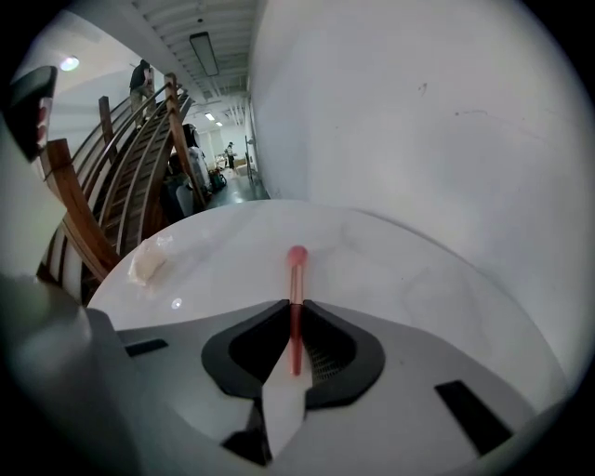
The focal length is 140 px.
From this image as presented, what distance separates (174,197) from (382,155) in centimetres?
216.1

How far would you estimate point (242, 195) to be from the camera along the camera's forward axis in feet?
8.694

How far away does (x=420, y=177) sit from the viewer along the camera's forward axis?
162 mm

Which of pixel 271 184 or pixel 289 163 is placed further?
pixel 271 184

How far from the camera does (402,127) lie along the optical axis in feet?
0.521

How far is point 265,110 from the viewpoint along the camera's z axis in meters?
1.031

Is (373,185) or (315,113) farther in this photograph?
(315,113)

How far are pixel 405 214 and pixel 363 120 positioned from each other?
0.206m

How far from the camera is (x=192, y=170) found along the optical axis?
1943 mm

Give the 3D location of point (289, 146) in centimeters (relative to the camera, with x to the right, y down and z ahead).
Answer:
(-4.6, -48.2, 70.0)

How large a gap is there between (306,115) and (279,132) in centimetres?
47.1

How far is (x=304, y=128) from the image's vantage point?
0.476 m

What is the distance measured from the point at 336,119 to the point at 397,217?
0.289 m

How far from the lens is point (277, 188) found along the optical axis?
4.501 ft

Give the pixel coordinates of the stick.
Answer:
[297,270]

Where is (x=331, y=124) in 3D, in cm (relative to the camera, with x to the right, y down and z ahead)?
(9.2, -30.1, 32.2)

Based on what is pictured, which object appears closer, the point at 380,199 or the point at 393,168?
the point at 393,168

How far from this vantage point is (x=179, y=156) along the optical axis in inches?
66.32
